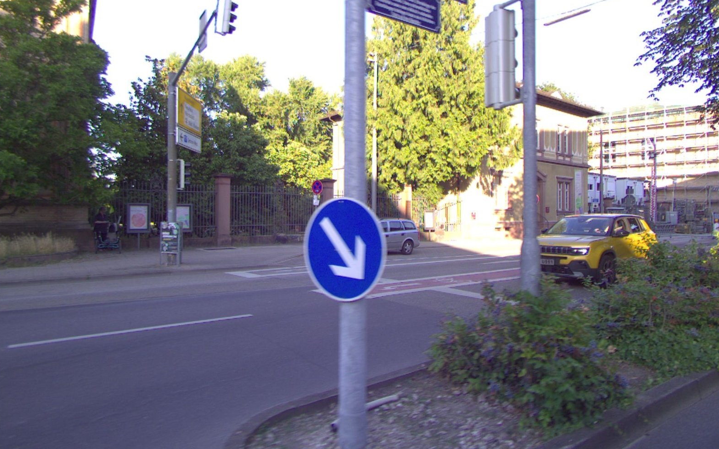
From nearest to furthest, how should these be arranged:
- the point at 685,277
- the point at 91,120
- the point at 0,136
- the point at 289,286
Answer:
the point at 685,277 < the point at 289,286 < the point at 0,136 < the point at 91,120

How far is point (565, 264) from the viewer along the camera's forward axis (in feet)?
31.6

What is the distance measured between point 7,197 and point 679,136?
88093mm

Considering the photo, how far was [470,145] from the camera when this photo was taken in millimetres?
24799

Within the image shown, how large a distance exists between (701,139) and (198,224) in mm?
78785

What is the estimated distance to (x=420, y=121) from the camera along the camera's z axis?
81.1ft

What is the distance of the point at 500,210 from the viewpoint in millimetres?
32291

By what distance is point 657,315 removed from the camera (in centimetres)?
486

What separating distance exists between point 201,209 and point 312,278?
38.6 ft

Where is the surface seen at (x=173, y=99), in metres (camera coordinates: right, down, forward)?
(-5.41, -3.49, 12.67)

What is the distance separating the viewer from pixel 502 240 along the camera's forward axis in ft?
85.4

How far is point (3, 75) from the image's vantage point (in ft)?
34.7

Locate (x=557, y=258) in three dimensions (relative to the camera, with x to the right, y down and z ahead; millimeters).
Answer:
(4129, 685, 9712)

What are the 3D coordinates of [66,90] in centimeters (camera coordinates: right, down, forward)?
(-797, -350, 1165)

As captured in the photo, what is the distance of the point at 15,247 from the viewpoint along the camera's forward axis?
40.2 ft

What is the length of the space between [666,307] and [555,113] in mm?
35898

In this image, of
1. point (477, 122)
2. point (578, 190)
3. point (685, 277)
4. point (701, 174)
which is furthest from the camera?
point (701, 174)

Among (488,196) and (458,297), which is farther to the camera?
(488,196)

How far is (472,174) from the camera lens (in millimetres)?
30110

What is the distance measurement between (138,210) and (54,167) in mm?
3218

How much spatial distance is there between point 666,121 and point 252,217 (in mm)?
78085

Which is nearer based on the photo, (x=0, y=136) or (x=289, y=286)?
(x=289, y=286)

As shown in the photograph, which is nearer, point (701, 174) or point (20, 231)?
point (20, 231)
